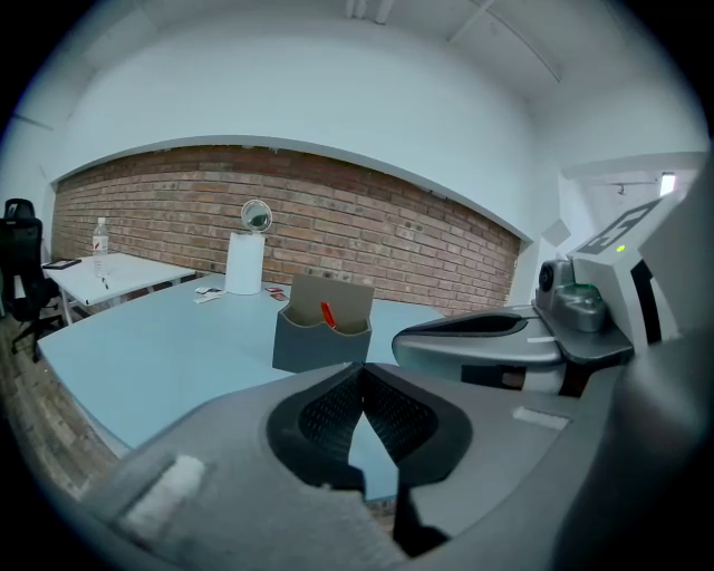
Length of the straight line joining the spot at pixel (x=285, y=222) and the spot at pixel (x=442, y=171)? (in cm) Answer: Somewhere around 81.8 centimeters.
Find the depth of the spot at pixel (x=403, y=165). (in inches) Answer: Estimated at 26.2 inches.
